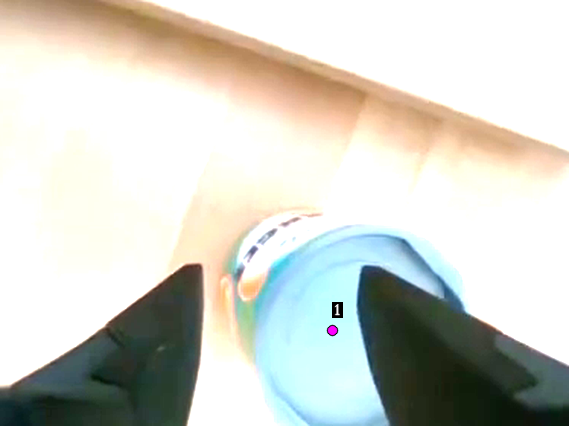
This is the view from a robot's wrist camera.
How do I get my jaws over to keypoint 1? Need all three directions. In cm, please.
Right: 1.6 cm, down: 2.4 cm, forward: 2.1 cm.
